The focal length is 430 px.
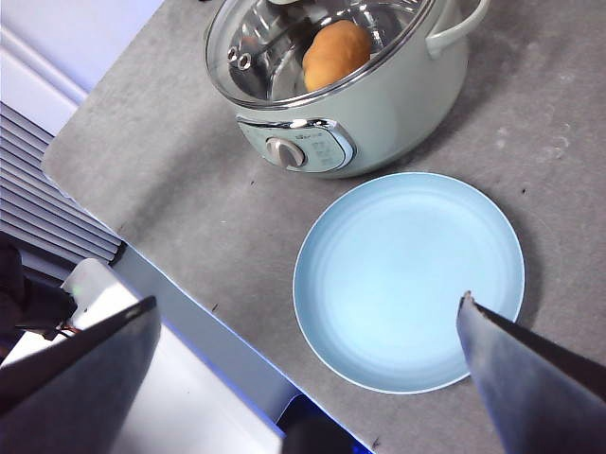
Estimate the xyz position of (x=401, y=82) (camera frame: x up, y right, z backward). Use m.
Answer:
(0.119, 0.075, -0.355)

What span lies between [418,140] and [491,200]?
0.09 metres

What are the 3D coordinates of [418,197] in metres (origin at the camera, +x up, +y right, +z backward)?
(0.028, 0.104, -0.412)

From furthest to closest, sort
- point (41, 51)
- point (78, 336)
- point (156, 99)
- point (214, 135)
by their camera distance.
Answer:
point (41, 51) > point (156, 99) > point (214, 135) > point (78, 336)

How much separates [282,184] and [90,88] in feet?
4.00

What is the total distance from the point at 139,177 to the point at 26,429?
0.60 metres

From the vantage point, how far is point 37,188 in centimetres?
140.8

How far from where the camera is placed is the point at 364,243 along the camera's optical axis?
16.52 inches

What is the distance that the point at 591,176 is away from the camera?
36.2 centimetres

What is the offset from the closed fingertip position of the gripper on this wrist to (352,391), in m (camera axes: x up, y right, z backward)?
(-0.117, 0.036, -0.234)

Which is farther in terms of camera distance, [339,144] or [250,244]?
[250,244]

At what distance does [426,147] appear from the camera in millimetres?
444

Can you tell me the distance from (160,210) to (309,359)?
308 mm

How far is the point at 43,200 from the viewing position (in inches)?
56.51

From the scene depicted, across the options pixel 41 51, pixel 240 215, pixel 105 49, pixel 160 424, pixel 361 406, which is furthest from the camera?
pixel 105 49

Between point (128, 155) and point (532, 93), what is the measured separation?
0.56 meters

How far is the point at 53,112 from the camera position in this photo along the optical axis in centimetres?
136.7

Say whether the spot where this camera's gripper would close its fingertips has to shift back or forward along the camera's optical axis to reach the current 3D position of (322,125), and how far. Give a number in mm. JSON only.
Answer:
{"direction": "forward", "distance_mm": 234}

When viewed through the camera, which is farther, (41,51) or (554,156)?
(41,51)

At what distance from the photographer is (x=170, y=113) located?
0.67 m

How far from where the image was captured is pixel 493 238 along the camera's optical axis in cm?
36.5

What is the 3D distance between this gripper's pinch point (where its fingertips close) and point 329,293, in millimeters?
282

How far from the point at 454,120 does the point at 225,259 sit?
292 millimetres

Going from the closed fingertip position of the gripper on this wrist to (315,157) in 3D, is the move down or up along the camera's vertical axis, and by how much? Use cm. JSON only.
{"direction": "up", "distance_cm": 9.0}

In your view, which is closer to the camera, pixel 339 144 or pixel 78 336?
pixel 78 336

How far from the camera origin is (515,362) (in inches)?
4.05

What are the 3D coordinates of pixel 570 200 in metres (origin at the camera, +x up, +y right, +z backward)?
(0.021, 0.218, -0.360)
